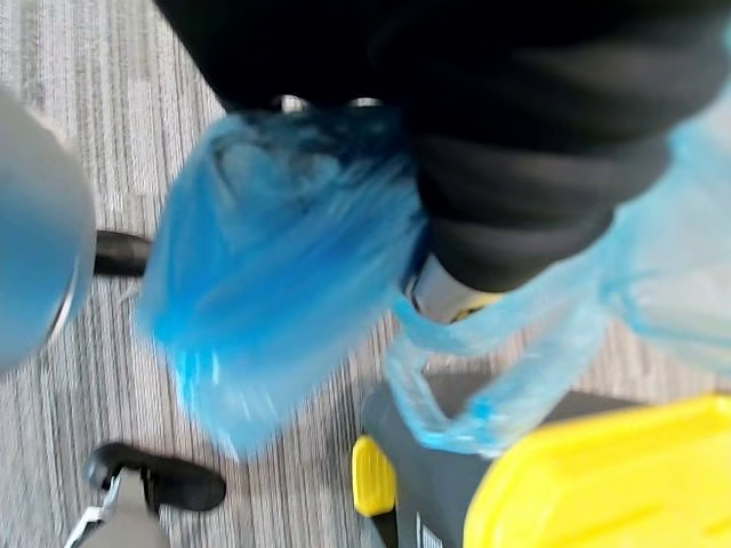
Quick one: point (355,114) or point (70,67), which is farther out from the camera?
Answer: point (70,67)
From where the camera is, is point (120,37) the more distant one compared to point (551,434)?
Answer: yes
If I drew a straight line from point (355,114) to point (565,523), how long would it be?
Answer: about 10.2 inches
